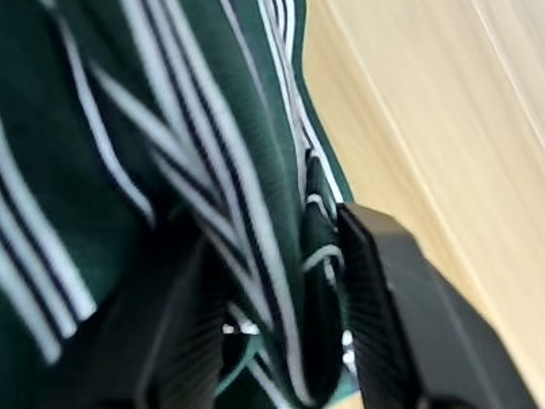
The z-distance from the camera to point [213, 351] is 7.3 cm.
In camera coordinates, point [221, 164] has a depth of 7.2 cm.
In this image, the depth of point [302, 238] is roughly 8.1 cm.
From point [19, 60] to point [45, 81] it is 0.7 cm.
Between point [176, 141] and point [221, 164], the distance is 0.9 cm.
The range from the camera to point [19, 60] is 7.7 cm.
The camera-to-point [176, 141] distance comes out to 7.3 cm.
